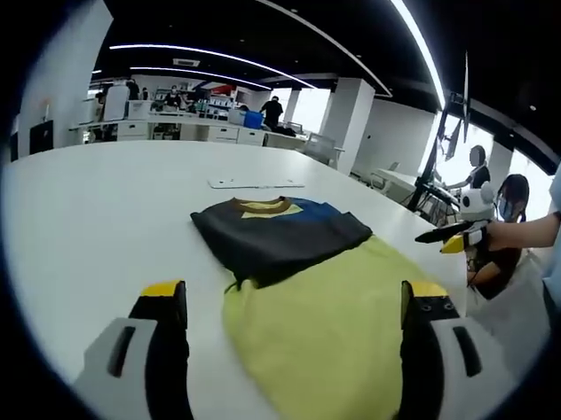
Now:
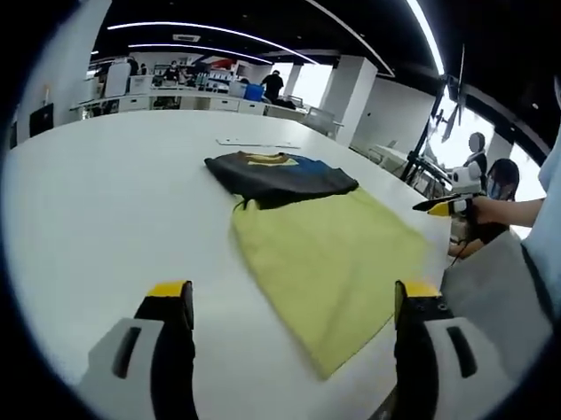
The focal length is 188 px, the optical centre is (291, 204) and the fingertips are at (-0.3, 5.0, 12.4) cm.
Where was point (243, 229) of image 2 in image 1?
[238, 325]
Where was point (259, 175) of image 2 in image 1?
[256, 238]
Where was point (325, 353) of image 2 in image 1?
out of view
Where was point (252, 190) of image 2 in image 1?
[247, 266]
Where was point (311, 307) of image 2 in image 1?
[322, 409]
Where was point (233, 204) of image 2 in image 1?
[224, 282]
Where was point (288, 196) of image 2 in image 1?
[292, 265]
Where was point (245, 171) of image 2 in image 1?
[239, 233]
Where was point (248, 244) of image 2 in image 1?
[246, 346]
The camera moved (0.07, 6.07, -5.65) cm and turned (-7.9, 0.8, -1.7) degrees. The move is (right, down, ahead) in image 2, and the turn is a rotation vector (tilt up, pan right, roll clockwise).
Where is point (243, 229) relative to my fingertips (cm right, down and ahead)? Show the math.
In image 1: (238, 325)
Lens distortion: too large to triangulate
Depth by eye ≈ 22.1 cm
Right of the camera ≈ -5.8 cm
Down from the camera ≈ 3.0 cm
Offset = (right, down, depth) - fingertips = (-5.8, 3.0, 22.1) - (-0.3, 5.0, 12.4) = (-5.5, -2.0, 9.7) cm
Is that point where the fingertips would close? no
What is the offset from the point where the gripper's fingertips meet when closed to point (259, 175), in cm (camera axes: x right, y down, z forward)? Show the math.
In image 1: (256, 238)
Lens distortion: small
Corrected for the turn = (256, 238) rotated by (7.9, -0.8, 1.7) degrees = (253, 211)
Disparity in y = 211 - 175 = 36 px
Pixels from centre = 211 - 204 = 7 px
Depth = (focal length × move down - pixels from centre × move ahead) / disparity = (188 × 6.07 - 7 × (-5.65)) / 36 = (1141.16 - (-39.55)) / 36 = 1180.71 / 36 = 32.8 cm
Right of the camera ≈ -5.7 cm
Down from the camera ≈ -5.3 cm
Offset = (right, down, depth) - fingertips = (-5.7, -5.3, 32.8) - (-0.3, 5.0, 12.4) = (-5.4, -10.3, 20.4) cm
Is that point where the fingertips would close? no
